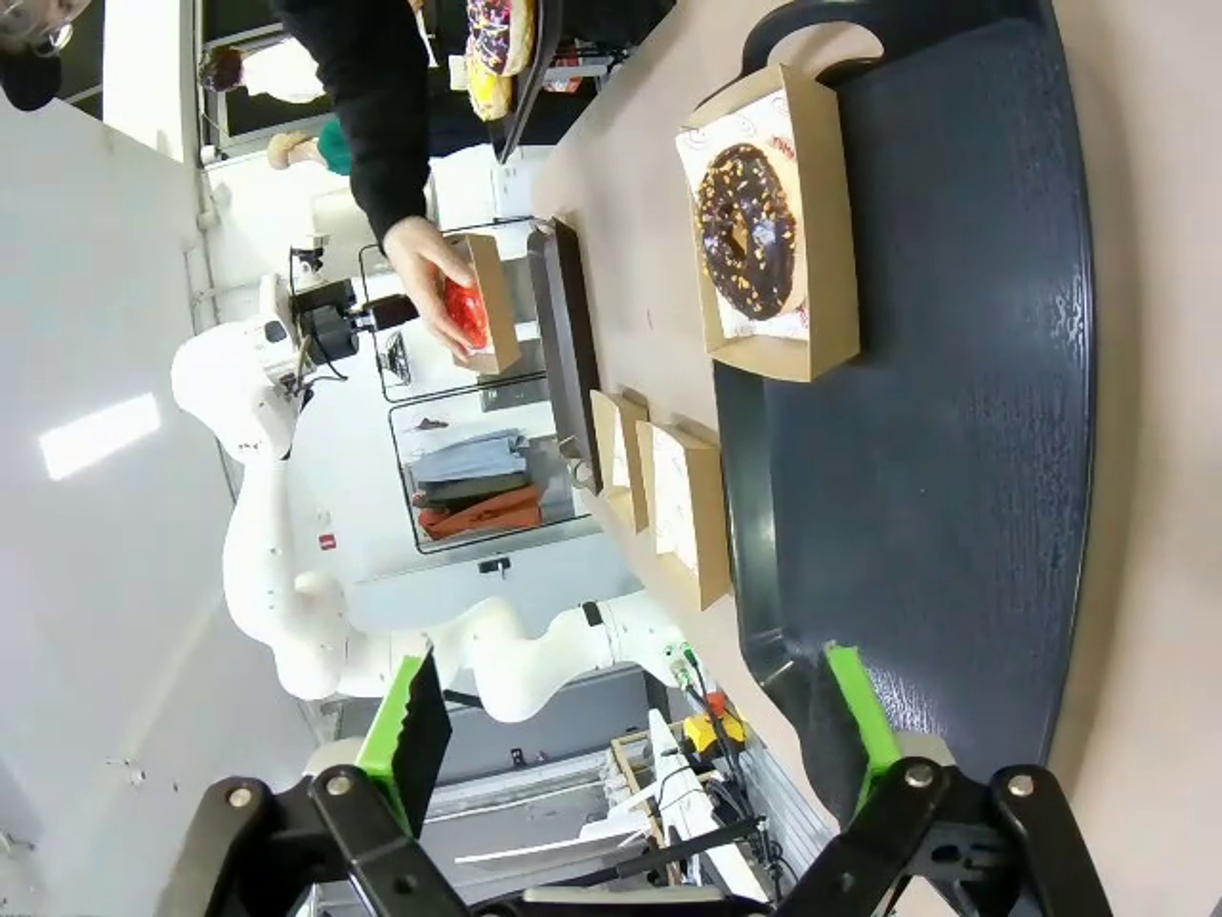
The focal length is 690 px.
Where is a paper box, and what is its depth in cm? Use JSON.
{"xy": [680, 467], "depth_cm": 57.3}
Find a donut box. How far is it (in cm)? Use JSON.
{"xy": [760, 151], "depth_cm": 30.1}
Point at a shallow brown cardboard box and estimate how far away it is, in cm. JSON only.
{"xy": [778, 358], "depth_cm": 34.7}
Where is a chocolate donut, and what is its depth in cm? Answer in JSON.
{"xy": [749, 220], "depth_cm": 32.4}
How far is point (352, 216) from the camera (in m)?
4.00
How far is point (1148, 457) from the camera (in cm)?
17.0
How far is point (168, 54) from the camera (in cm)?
302.8
